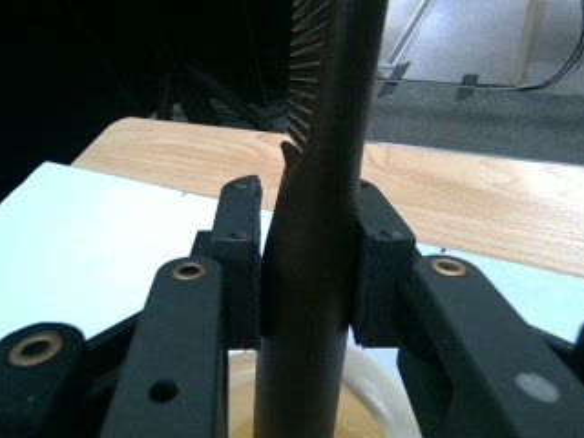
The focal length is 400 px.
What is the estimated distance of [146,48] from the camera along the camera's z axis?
3.987 feet

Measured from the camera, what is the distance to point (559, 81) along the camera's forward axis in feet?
4.181

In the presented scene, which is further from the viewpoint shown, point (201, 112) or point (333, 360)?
point (201, 112)

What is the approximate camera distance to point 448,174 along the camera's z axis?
300 mm

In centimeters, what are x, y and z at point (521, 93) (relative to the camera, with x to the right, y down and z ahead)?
(71.6, -39.2, 128.1)

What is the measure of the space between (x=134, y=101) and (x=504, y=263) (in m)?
1.213

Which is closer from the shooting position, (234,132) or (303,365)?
(303,365)

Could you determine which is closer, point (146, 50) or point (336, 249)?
point (336, 249)

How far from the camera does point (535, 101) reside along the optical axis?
124.7 centimetres

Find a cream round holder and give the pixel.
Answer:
(378, 387)

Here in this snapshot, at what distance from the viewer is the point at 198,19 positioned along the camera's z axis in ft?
3.651

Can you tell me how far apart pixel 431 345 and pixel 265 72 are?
127.0 centimetres

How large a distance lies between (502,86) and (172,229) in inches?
53.22

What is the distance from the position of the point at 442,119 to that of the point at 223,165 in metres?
1.107

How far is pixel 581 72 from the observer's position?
4.189 ft

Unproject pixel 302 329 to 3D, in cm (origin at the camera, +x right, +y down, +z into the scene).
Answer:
(0.2, 2.3, 8.4)

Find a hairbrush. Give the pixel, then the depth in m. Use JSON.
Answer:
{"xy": [320, 227], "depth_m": 0.080}

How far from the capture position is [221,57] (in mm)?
1218

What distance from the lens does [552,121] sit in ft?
3.876
